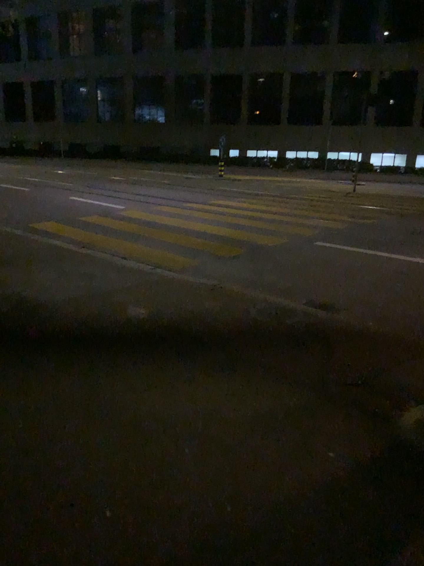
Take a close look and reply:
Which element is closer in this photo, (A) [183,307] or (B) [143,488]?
(B) [143,488]

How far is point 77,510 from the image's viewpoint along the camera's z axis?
77.6 inches

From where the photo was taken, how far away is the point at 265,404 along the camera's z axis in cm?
285

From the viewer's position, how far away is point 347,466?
2.27 m

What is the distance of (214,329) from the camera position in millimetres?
4164

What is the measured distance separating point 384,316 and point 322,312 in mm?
590

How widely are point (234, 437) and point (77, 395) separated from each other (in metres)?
1.06

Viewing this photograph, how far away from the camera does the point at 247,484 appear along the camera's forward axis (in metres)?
2.15

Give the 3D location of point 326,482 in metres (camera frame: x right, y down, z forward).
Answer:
(0.53, 0.95, 2.16)

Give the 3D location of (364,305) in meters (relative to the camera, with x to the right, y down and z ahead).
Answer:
(1.61, 0.30, 4.93)

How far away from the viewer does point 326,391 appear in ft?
9.91

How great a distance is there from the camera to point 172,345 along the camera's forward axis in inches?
151

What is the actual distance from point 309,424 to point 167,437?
2.61 feet

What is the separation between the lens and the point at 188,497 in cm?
206

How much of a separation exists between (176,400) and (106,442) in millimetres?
575

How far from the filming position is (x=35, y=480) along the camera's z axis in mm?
2158

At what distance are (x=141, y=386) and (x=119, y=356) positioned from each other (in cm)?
58

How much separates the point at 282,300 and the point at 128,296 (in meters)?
1.65

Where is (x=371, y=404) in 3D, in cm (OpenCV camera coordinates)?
(97, 78, 285)
